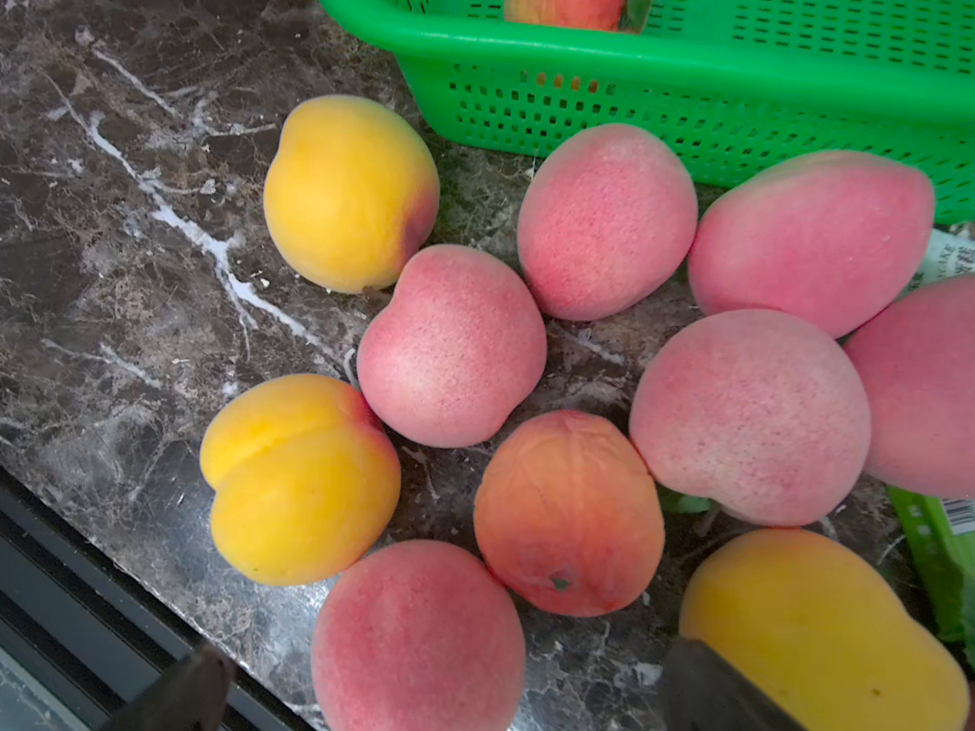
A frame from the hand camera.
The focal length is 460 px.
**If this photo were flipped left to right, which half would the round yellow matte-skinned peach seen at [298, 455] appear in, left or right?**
Right.

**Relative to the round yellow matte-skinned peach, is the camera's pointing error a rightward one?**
Yes.

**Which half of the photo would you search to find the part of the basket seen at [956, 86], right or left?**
Right.

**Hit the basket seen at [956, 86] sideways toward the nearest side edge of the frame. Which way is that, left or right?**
Right.

